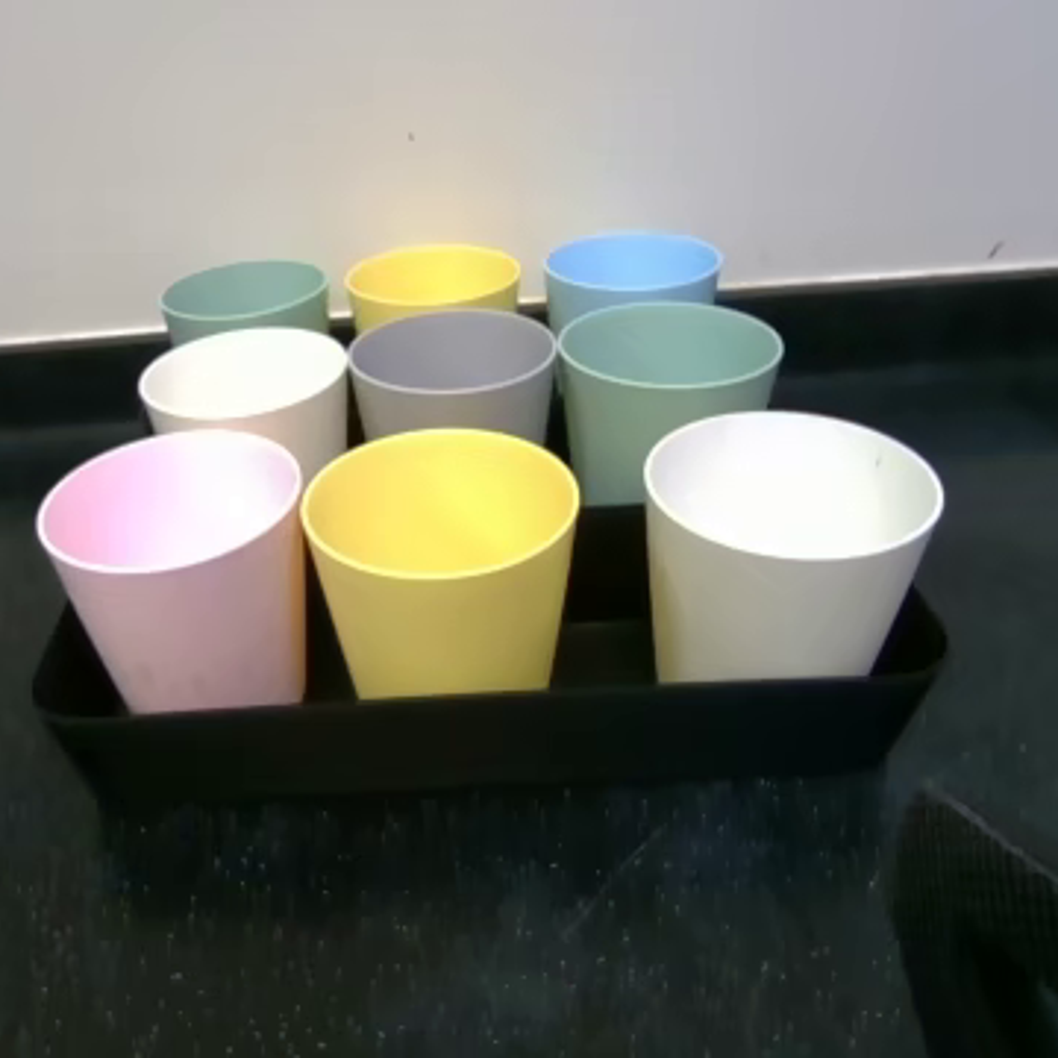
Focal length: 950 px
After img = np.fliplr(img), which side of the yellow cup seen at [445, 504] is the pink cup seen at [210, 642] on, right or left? Right
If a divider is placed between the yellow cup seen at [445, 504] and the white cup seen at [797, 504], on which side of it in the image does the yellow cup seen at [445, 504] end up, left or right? Left
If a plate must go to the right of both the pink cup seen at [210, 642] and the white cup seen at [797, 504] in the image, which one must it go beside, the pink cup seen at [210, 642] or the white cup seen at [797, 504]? The white cup
